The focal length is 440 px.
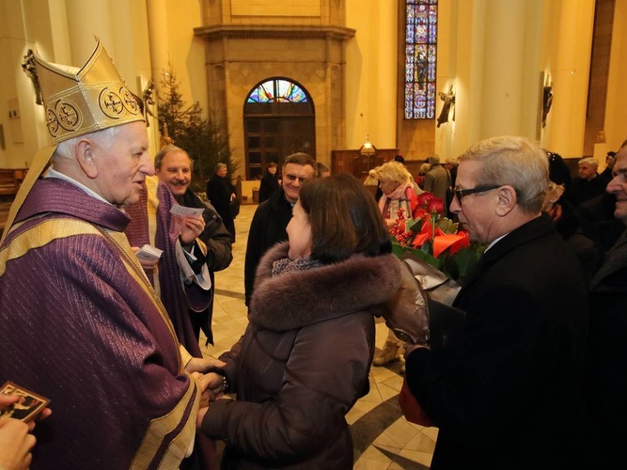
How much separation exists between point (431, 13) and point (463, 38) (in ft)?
27.7

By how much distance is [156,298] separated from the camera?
4.36ft

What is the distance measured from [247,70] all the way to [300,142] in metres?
3.09

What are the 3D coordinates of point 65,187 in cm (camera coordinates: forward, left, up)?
(115, 66, 13)

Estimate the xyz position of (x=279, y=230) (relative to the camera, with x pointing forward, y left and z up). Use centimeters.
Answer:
(323, 25, 3)

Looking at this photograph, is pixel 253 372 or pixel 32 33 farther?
pixel 32 33

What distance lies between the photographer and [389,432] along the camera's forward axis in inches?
114

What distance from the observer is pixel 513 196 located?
135 cm

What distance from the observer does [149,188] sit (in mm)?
2374

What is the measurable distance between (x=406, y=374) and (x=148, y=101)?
8.46 m

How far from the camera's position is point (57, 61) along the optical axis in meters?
6.00

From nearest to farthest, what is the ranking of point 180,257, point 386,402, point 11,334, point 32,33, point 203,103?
point 11,334
point 180,257
point 386,402
point 32,33
point 203,103

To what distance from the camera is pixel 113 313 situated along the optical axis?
1064 millimetres

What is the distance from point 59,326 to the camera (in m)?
1.02

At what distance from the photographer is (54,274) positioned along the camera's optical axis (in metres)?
1.04

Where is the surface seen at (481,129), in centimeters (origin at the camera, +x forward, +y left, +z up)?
(798, -301, 189)

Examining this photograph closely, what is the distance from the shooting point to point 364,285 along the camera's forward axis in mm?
1222

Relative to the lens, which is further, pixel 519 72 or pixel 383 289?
pixel 519 72

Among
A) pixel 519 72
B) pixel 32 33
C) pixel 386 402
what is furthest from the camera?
pixel 519 72

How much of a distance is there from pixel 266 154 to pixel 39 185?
49.9ft

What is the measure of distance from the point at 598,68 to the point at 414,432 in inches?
664

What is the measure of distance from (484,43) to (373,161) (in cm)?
699

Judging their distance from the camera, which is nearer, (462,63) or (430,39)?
(462,63)
